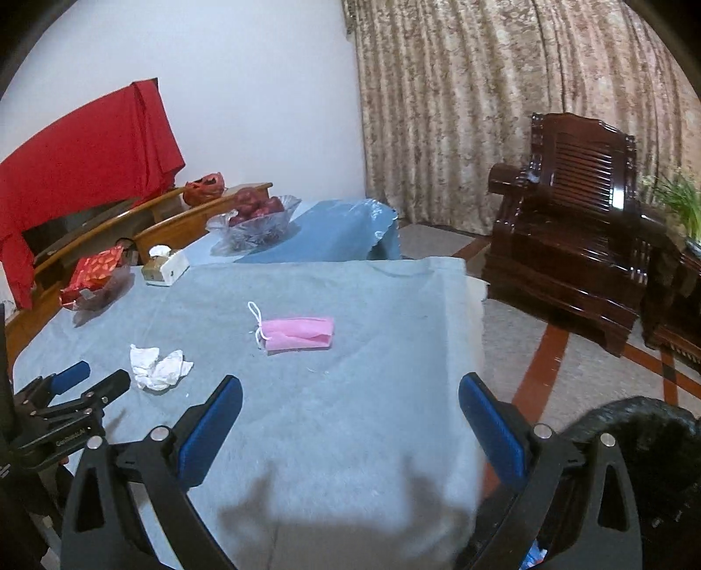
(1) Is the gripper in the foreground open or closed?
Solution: The gripper in the foreground is open, with its two blue-padded fingers spread wide apart.
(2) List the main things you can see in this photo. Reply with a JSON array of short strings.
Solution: ["pink face mask", "crumpled white tissue", "tissue box", "clear bowl of dark red fruit", "red package", "red cloth", "table with a pale blue cover", "dark wooden armchair", "patterned curtain", "green plant", "black plastic bag", "robot grippers"]
(3) Less than 2 m between the lens and the dark wooden armchair at x=574, y=228? Write 1 for yes and 0 for no.
Solution: 1
(4) Please report the distance between the lens and the tissue at x=159, y=366. Answer in m.
Solution: Around 0.264 m
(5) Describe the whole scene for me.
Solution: A robot gripper with blue-padded fingers reaches over a table with a pale blue cover, where a folded pink mask, a crumpled white tissue, a tissue box and a bowl of dark red fruit are lying. A red cloth hangs over wooden furniture on the left, and a second gripper is partly visible there. In the background are a dark wooden armchair, a patterned curtain and a green plant, with a black plastic bag at the lower right.
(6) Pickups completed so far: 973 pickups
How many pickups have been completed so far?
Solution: So far, 973 pickups have been completed.
